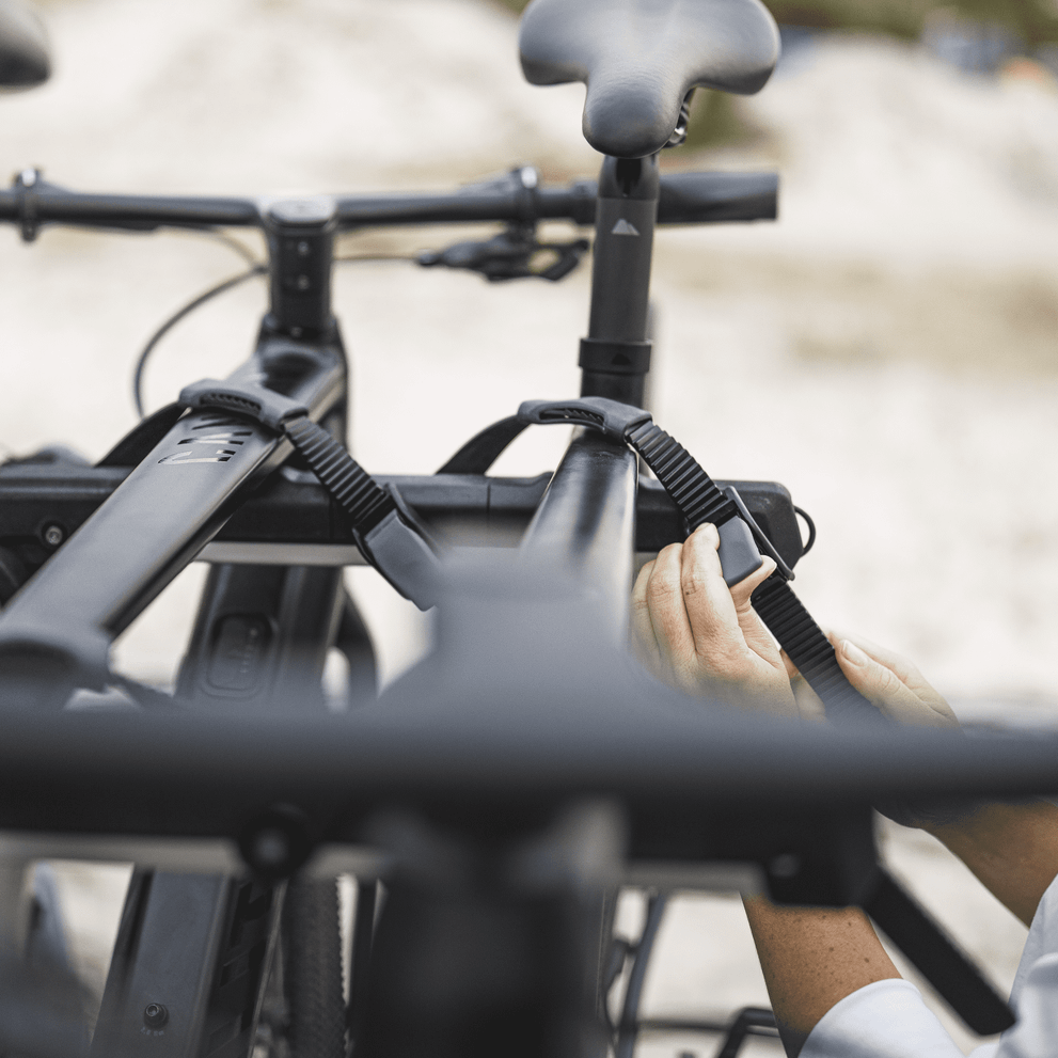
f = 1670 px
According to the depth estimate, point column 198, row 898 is 85.5 cm from the camera.
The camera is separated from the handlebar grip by 104.9 cm.
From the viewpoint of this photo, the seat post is 92.0 cm away.
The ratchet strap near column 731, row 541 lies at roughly 76.4 cm from the camera.
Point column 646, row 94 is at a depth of 79.0 cm.
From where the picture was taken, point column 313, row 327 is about 104.8 cm away.
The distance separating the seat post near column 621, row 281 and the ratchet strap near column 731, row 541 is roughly 21.5 cm.
